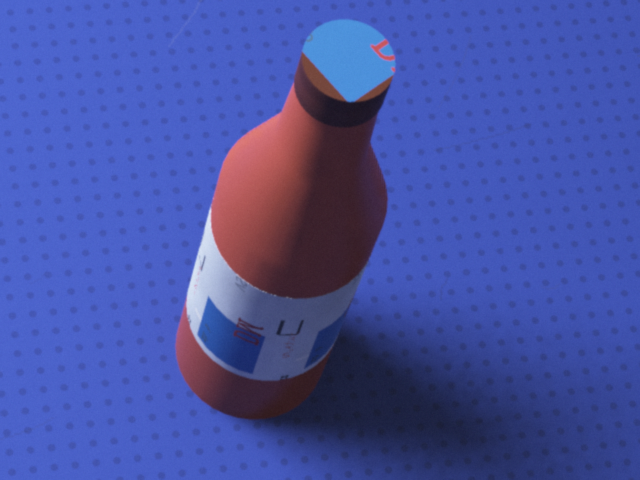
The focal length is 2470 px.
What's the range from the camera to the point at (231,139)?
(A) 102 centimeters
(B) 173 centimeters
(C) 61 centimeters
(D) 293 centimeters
(A) 102 centimeters

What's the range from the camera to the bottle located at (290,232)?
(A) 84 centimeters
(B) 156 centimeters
(A) 84 centimeters

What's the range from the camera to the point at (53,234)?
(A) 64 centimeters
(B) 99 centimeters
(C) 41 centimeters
(B) 99 centimeters

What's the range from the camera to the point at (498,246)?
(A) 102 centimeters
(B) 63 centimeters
(A) 102 centimeters

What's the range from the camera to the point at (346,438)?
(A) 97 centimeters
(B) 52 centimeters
(A) 97 centimeters

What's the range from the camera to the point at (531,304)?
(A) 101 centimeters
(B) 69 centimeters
(A) 101 centimeters

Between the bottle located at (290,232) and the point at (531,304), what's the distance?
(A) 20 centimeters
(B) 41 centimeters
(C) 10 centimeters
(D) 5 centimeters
(A) 20 centimeters

